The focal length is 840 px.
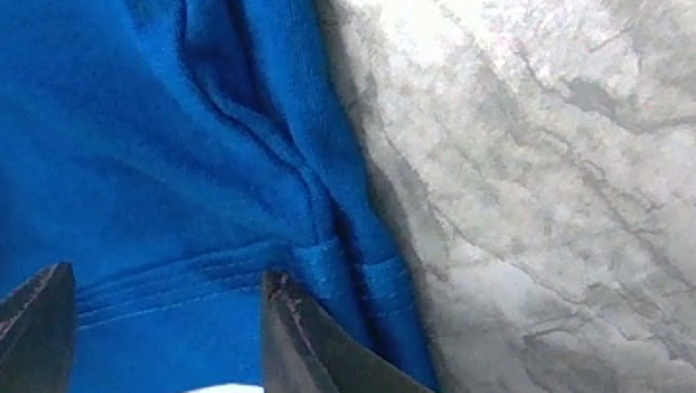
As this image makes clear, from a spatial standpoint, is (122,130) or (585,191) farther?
(122,130)

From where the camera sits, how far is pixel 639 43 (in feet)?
0.341

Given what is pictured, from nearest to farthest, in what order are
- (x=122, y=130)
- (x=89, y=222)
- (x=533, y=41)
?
(x=533, y=41) < (x=122, y=130) < (x=89, y=222)

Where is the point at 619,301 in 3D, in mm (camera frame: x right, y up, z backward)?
(35, -14, -117)

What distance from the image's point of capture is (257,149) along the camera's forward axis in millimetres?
137

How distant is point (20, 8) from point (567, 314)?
4.61 inches

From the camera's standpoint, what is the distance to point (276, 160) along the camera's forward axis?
13.7 cm

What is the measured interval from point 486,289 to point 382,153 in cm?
2.6

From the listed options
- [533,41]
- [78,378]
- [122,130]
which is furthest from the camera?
[78,378]

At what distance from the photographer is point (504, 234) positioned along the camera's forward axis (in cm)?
12.4

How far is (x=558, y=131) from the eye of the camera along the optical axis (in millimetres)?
114

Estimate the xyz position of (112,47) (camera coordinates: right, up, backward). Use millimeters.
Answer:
(-44, 28, -150)

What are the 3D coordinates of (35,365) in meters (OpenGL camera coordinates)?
(-0.042, -0.023, -0.108)

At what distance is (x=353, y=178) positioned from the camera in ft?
0.435

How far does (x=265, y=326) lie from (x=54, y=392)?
0.035m

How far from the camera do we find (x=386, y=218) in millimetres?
136

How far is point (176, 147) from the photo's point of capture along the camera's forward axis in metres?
0.150

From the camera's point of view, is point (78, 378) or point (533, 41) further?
point (78, 378)

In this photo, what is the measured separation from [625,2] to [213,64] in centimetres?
6.2

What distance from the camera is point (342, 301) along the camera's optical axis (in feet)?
0.458

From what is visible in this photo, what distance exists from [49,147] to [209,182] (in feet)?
0.153

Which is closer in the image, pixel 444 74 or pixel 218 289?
pixel 444 74

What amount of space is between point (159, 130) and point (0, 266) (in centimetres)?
8.0
